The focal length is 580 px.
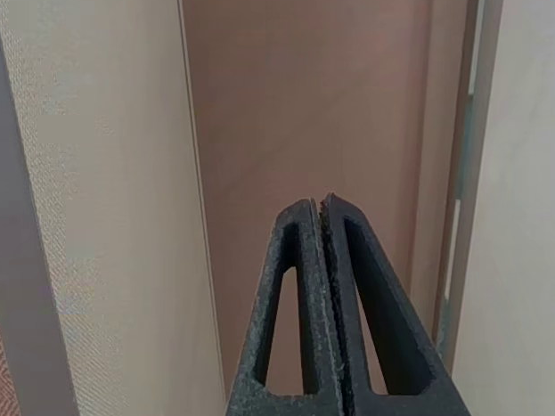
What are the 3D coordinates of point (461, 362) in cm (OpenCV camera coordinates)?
(22.9, 19.3, 72.1)

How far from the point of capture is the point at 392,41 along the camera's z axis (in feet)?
1.910

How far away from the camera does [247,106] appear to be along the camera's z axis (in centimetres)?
59.9

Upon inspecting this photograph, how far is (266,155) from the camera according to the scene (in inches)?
24.49

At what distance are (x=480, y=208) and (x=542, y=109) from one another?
11.5 centimetres

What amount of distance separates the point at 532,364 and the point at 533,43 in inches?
15.70

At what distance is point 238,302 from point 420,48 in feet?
1.128

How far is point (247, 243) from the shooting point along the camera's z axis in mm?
663

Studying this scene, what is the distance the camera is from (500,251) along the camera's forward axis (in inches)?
25.62

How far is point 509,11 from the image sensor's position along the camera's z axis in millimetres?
542

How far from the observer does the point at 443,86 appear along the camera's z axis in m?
0.598

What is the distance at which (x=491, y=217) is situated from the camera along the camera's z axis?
0.632 meters

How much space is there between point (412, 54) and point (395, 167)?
11.9 centimetres

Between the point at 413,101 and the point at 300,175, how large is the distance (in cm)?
13.9

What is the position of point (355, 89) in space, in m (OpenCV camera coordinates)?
(0.079, -0.119, 0.600)

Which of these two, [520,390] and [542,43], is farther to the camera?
[520,390]

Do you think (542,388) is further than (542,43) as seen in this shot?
Yes

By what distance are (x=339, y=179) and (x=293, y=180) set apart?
5.1 cm

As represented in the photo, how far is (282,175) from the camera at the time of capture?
2.078 ft

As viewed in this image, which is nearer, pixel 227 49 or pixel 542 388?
pixel 227 49

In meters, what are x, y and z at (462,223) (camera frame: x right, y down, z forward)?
(0.202, 0.017, 0.640)
